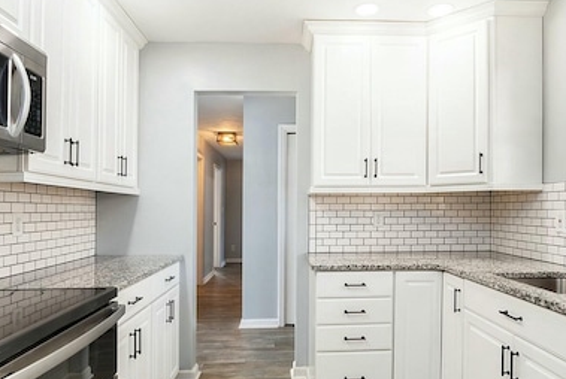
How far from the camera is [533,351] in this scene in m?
1.57

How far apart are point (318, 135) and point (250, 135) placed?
1.90 m

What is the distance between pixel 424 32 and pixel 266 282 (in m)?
2.94

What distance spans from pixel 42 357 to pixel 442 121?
2.45 metres

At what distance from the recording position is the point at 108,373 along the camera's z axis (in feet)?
5.30

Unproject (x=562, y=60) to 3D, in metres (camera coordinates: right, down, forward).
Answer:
(1.59, -0.73, 2.37)

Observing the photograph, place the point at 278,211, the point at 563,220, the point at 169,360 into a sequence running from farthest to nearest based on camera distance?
the point at 278,211 > the point at 169,360 > the point at 563,220

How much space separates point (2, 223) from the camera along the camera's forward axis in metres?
2.04

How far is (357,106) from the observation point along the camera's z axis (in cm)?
279

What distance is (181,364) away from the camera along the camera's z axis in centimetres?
304

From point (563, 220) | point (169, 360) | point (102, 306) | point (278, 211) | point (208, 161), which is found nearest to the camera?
point (102, 306)

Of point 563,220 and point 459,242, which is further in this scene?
point 459,242

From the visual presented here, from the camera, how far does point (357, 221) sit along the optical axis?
3056 mm

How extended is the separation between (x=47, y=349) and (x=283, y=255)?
3371 mm

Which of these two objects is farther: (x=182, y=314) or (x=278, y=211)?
(x=278, y=211)

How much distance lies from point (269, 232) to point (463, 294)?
2695mm

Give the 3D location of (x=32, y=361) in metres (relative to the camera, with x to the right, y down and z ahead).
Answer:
(-0.63, 0.44, 1.10)

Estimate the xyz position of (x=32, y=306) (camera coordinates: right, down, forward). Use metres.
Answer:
(-0.81, 0.38, 1.41)

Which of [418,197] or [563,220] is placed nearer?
[563,220]

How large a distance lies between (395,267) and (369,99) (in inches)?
43.6

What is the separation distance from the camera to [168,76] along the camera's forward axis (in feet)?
10.5

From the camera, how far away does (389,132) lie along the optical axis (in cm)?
278

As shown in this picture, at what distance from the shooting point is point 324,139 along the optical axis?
9.14 ft
